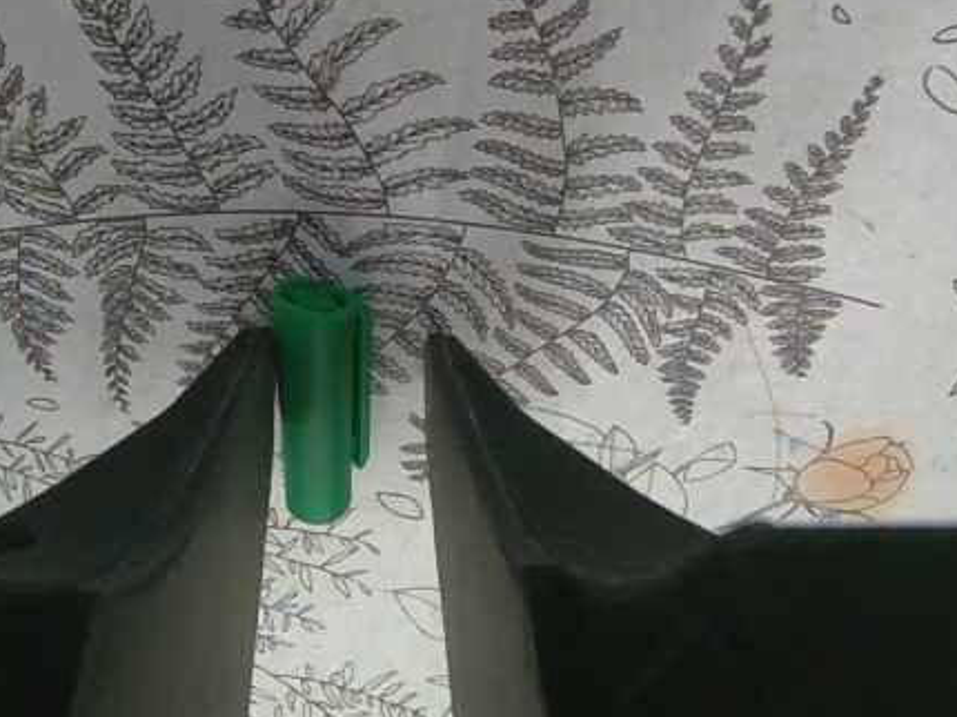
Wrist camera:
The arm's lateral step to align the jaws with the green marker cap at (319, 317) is 0.5 cm left.
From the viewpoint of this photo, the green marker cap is 13.8 cm away.
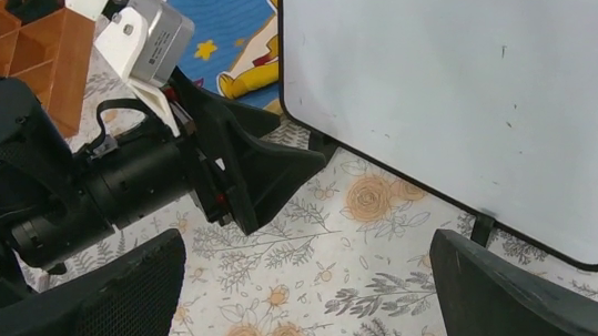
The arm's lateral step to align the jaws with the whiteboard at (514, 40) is 11.8 cm right.
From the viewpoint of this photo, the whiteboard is 27.8 cm away.
